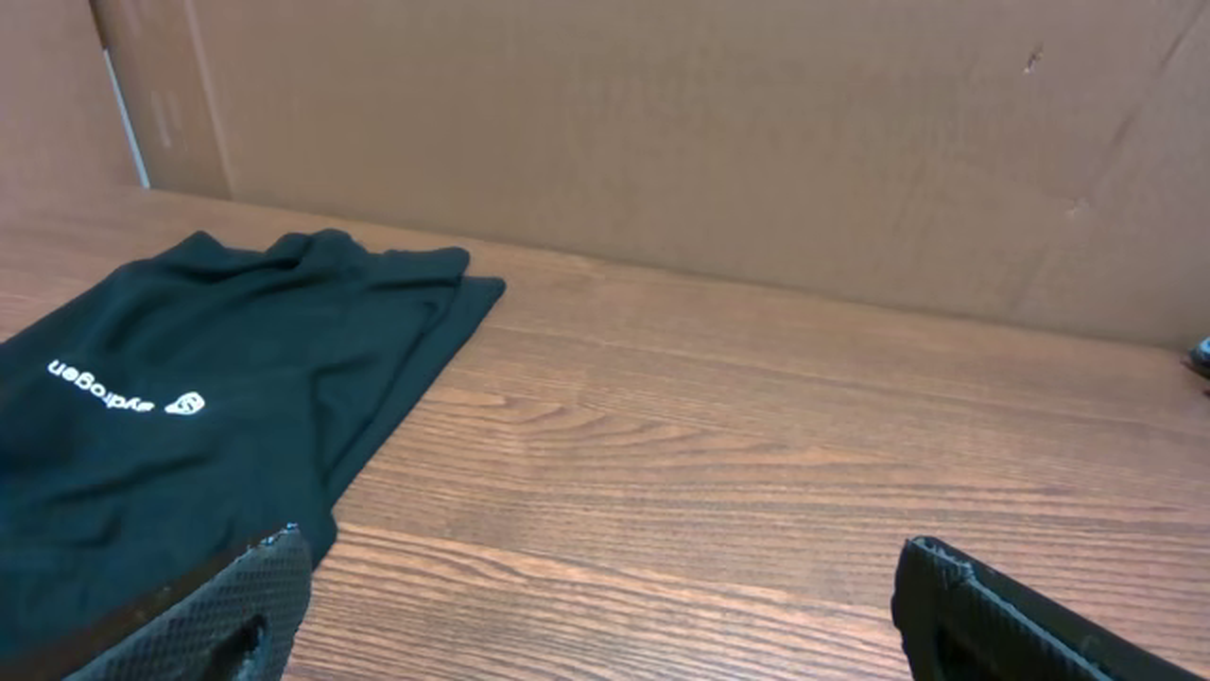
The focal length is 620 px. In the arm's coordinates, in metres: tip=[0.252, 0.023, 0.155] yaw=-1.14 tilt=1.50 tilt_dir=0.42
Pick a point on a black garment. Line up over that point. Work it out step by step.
Black garment: at (212, 386)
Where the gripper would land: below the image
Error right in the image ≈ -0.211 m
Error up in the image ≈ 0.231 m
Image right, in the arm's axes = (cos(yaw), sin(yaw)) = (cos(-1.14), sin(-1.14)) = (0.418, -0.909)
Image up, in the arm's axes = (-sin(yaw), cos(yaw)) = (0.909, 0.418)
Move = error right × image right + error up × image up = -0.211 × (0.418, -0.909) + 0.231 × (0.909, 0.418) = (0.122, 0.288) m
Goal = tip + move = (0.252, 0.023) + (0.122, 0.288) = (0.374, 0.311) m
Distance to move = √(0.122² + 0.288²) = 0.313 m
Lined up before moving (within 0.02 m)? 0.313 ≥ 0.02, so no
